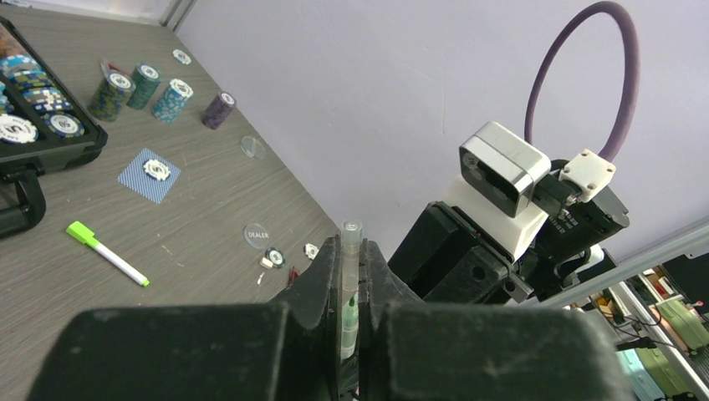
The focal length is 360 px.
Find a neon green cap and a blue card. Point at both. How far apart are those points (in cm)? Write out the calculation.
Neon green cap: at (77, 230), depth ≈ 40.5 cm
Blue card: at (154, 188), depth ≈ 52.7 cm
Gap in the image plane ≈ 5.6 cm
Depth gap = 52.7 − 40.5 = 12.2 cm
Distance = √(gap in the image plane² + depth gap²) = √(5.6² + 12.2²) = 13.4 cm
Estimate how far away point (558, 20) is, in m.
0.612
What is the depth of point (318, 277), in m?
0.098
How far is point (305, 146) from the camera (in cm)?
82.5
